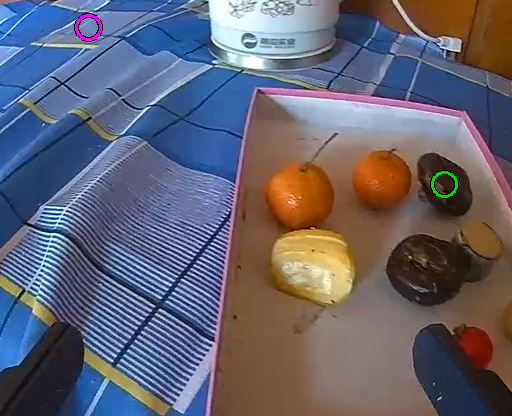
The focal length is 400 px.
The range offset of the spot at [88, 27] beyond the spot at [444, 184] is 30.0 centimeters.
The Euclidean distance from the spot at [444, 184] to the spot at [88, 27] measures 56.3 centimeters.
